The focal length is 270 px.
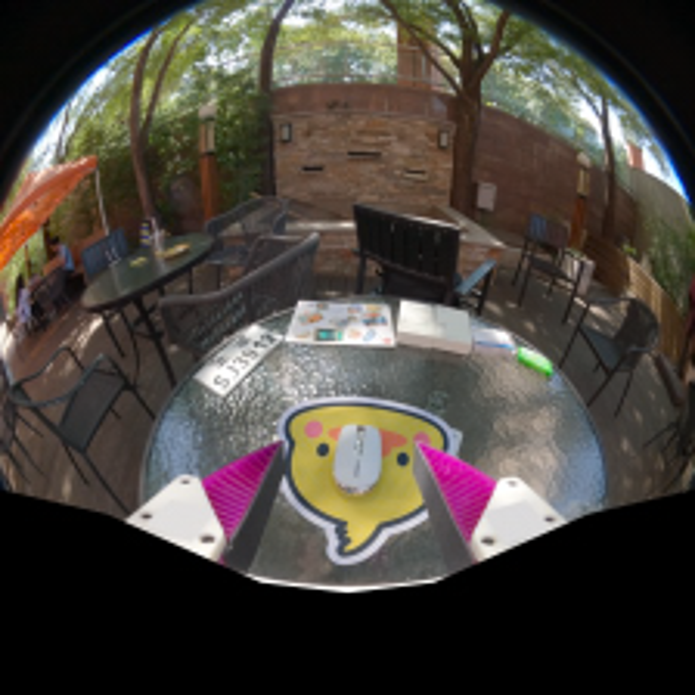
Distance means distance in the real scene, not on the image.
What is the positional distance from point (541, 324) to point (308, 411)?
2332 millimetres

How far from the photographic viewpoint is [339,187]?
11.334 feet

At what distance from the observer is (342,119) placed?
9.053 ft

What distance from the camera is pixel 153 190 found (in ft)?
8.99

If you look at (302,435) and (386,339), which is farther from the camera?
(386,339)

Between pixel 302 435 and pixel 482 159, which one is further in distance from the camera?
pixel 482 159

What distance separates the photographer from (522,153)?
2821mm

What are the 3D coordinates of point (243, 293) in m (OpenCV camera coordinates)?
(-0.295, -0.151, 0.719)

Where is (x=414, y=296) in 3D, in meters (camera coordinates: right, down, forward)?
(0.278, -0.212, 1.107)

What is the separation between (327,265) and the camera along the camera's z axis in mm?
2333

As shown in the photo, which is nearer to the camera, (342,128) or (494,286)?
(494,286)

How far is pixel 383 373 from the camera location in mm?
453

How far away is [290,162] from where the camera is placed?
3.19 metres

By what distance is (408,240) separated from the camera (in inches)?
37.00

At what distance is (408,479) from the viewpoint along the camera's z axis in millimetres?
307

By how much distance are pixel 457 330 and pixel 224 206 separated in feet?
11.78

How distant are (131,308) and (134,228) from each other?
6.852 feet

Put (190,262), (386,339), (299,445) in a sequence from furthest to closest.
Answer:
(190,262) → (386,339) → (299,445)

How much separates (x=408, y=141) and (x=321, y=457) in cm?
410.4

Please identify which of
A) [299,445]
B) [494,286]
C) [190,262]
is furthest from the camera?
[494,286]

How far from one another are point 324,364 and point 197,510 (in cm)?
39.4

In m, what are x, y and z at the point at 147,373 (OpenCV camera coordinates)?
(-1.303, 0.177, 1.398)

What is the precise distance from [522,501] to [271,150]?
4209 millimetres
